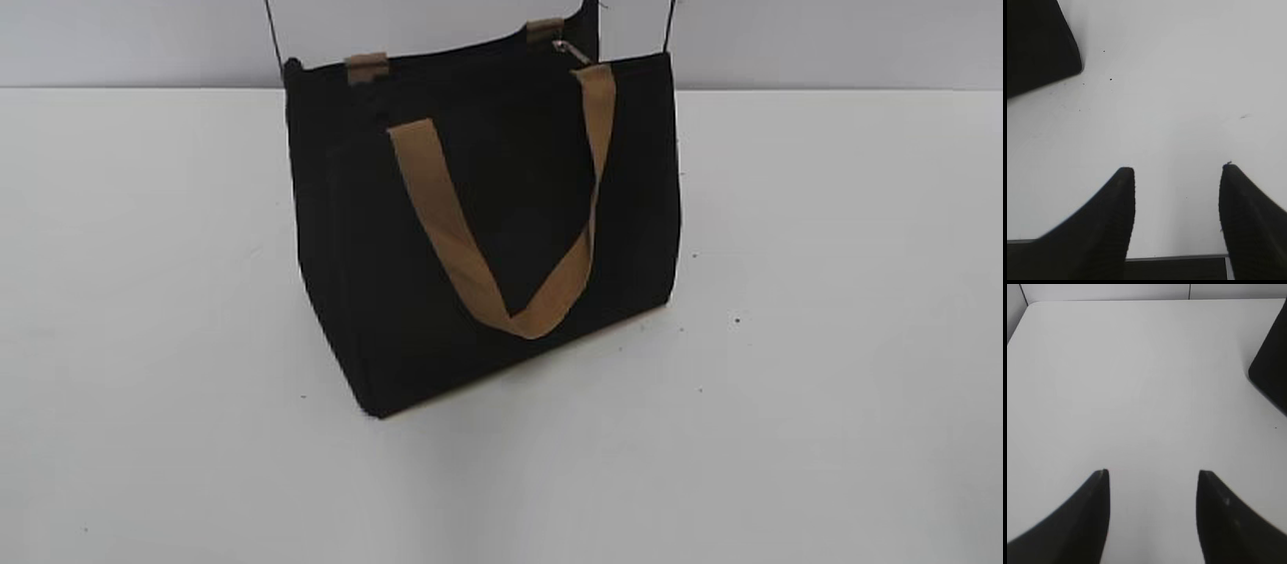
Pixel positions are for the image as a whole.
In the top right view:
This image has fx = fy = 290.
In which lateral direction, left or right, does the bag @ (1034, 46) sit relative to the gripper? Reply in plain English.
Horizontally, the bag @ (1034, 46) is offset from the gripper to the left.
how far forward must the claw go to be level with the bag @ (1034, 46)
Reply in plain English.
Along the tool axis, the bag @ (1034, 46) sits beyond the tool tip by 27.1 centimetres.
